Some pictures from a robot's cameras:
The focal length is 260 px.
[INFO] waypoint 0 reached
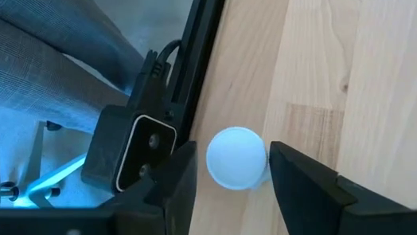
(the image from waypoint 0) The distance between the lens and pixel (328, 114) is 154 millimeters.
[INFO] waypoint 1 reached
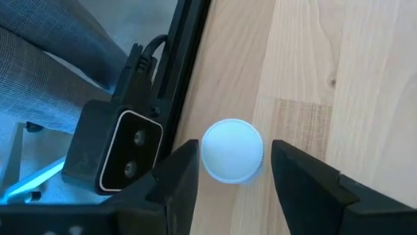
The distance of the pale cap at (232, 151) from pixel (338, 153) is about 74 millimeters.
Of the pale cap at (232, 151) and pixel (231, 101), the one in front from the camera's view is the pale cap at (232, 151).
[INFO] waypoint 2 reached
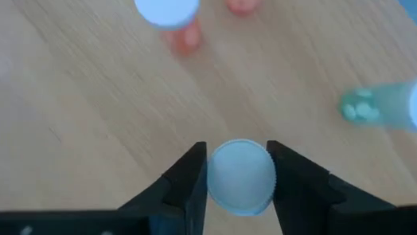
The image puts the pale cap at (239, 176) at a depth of 89 millimeters.
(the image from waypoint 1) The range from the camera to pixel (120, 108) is 132 millimeters.
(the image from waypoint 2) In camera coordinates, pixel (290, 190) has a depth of 78 millimeters.
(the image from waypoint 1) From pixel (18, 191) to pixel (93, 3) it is 952 millimeters.
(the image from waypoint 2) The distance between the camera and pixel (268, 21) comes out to 159 millimeters.
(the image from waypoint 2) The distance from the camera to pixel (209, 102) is 164 millimeters.
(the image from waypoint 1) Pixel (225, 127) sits 110 millimeters from the camera.
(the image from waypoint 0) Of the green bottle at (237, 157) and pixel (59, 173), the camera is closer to the green bottle at (237, 157).
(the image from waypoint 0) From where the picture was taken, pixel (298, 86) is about 164 millimeters away.
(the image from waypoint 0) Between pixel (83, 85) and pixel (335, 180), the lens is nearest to pixel (335, 180).
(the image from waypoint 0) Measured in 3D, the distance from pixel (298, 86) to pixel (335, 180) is 105 millimeters.
